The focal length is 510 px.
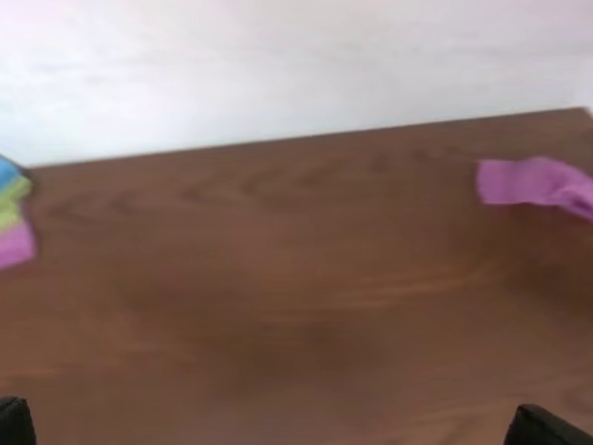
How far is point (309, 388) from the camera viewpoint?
631 millimetres

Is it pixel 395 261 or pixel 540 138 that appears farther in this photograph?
pixel 540 138

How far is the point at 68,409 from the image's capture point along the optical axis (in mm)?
563

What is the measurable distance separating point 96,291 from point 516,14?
2.718ft

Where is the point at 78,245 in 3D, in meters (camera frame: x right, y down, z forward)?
(-0.311, 0.032, 0.709)

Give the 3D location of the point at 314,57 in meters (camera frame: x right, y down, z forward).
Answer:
(0.028, -0.268, 0.851)

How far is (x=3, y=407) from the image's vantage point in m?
0.08

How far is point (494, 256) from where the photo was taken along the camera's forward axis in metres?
0.83

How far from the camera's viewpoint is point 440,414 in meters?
0.64

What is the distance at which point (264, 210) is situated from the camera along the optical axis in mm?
806

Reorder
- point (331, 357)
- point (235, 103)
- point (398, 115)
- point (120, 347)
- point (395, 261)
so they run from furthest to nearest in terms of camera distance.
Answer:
point (398, 115) → point (235, 103) → point (395, 261) → point (331, 357) → point (120, 347)

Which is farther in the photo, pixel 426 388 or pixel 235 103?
pixel 235 103

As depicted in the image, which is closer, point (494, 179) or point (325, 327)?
point (325, 327)

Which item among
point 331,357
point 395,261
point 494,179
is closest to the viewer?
point 331,357

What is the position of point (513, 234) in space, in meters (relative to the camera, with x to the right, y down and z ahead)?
(0.356, 0.020, 0.864)

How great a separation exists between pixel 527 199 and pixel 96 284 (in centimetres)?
70.4

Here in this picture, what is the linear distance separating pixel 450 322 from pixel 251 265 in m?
0.29

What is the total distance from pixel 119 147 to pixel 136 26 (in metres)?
0.21

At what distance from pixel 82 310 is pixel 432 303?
485 millimetres

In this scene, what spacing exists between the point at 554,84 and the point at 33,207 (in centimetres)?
100.8

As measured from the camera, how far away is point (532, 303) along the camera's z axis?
775mm

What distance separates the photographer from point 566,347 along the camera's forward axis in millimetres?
736

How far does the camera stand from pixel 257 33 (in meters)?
0.79
